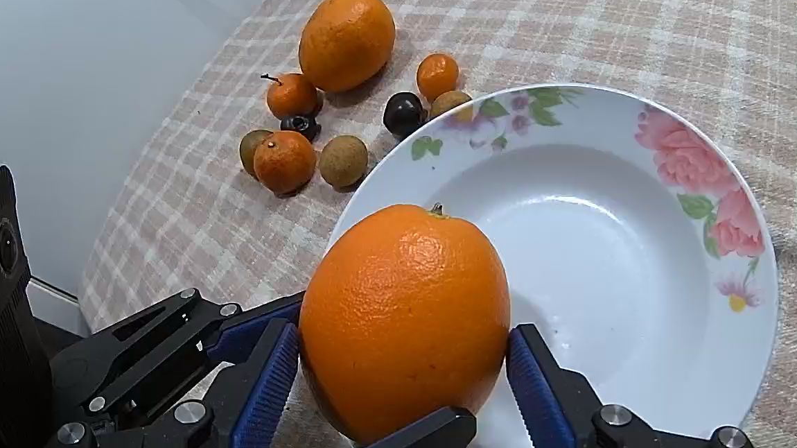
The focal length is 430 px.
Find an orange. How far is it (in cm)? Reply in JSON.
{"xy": [404, 316], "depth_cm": 10.3}
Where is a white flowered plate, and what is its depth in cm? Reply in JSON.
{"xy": [631, 241], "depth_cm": 15.6}
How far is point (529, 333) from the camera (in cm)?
10.9
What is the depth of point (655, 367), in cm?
12.5
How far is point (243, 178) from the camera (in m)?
0.298
